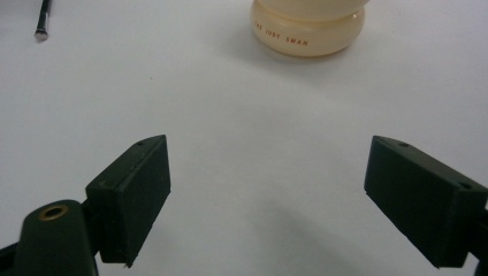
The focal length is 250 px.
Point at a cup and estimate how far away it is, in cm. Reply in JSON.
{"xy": [310, 28], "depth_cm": 19.2}
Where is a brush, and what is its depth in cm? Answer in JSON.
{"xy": [42, 18], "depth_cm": 27.3}
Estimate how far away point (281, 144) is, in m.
0.17
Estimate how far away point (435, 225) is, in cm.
6.8
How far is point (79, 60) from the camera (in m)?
0.23
